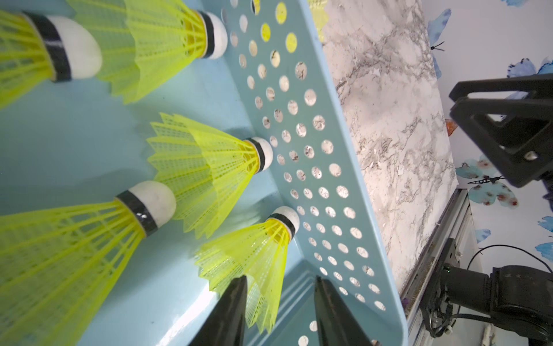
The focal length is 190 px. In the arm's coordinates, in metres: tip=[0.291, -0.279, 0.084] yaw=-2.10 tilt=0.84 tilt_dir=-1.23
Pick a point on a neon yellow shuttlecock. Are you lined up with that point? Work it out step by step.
Neon yellow shuttlecock: at (49, 309)
Where the gripper would land if lowered vertically: (246, 267)
Error right in the image ≈ -0.084 m
Error up in the image ≈ -0.001 m
Image right, in the arm's axes = (cos(yaw), sin(yaw)) = (cos(-2.10), sin(-2.10)) = (-0.505, -0.863)
Image up, in the arm's axes = (-sin(yaw), cos(yaw)) = (0.863, -0.505)
Move = error right × image right + error up × image up = -0.084 × (-0.505, -0.863) + (-0.001) × (0.863, -0.505) = (0.042, 0.073) m
Goal = tip + move = (0.291, -0.279) + (0.042, 0.073) = (0.333, -0.206) m
Length of the move = √(0.042² + 0.073²) = 0.084 m
Lined up (within 0.02 m)? 0.084 ≥ 0.02, so no
